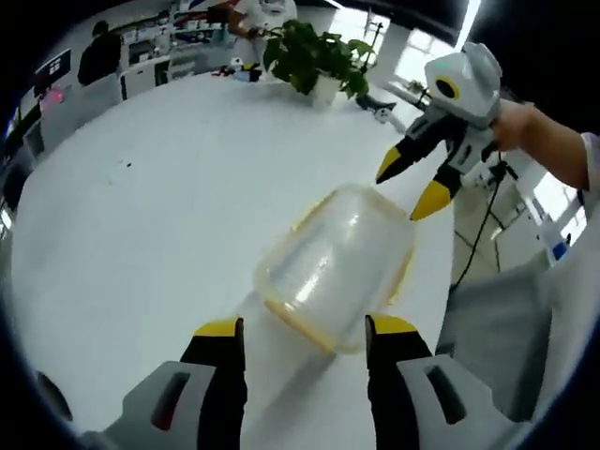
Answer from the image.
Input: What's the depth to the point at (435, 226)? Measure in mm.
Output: 349 millimetres
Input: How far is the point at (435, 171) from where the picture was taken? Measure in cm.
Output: 52.0 centimetres
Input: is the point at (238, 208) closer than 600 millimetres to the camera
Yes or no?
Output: yes
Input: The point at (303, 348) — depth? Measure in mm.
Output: 177 millimetres
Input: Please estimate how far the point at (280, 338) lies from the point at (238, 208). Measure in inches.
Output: 6.9 inches
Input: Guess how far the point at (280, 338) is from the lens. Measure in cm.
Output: 17.9 centimetres
